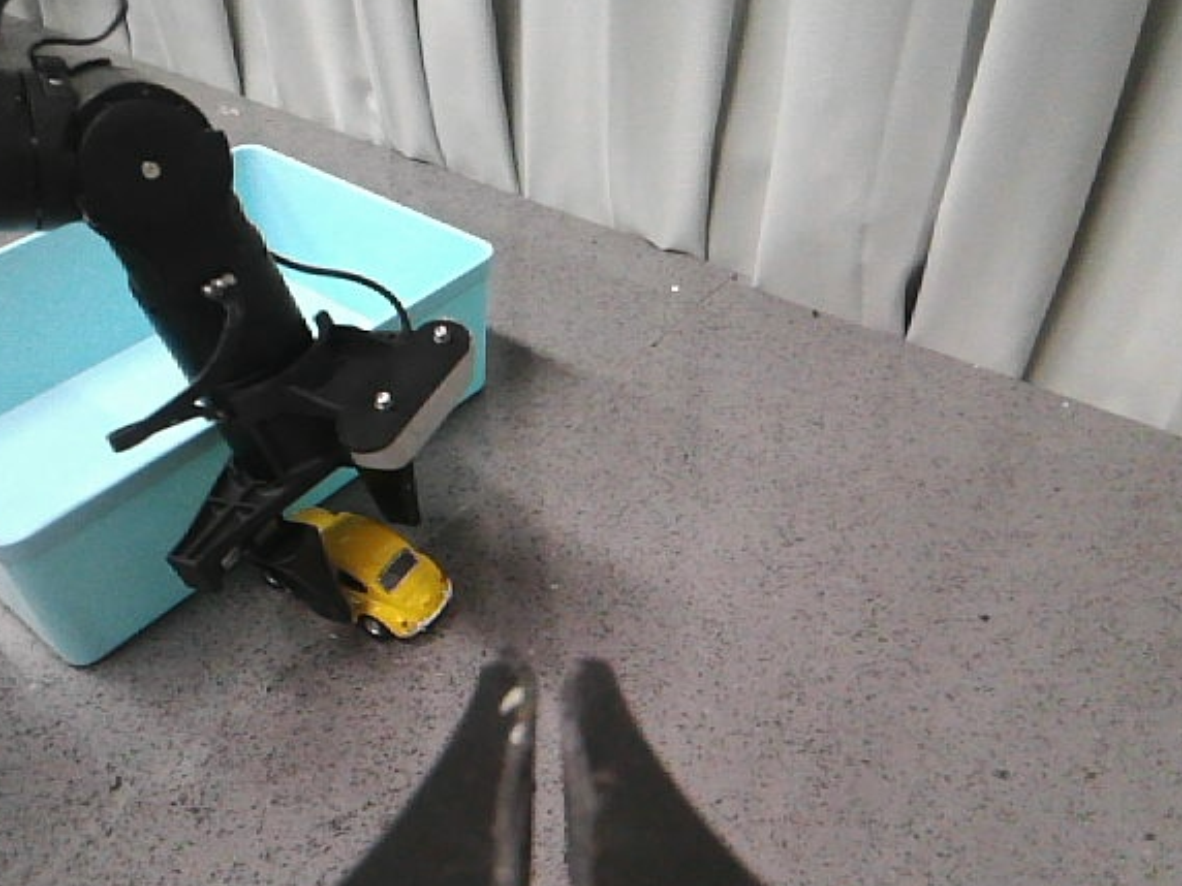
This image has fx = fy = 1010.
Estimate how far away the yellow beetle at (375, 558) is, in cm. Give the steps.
Real size ≈ 7.3 cm
Endpoints: (346, 512), (420, 630)
Size in pixels = √((420 − 346)² + (630 − 512)²) = 139 px
Depth = focal length × real size / size in pixels = 1010 × 7.3 / 139 = 53.0 cm
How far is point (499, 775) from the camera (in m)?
0.087
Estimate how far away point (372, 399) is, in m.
0.402
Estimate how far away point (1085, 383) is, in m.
0.641
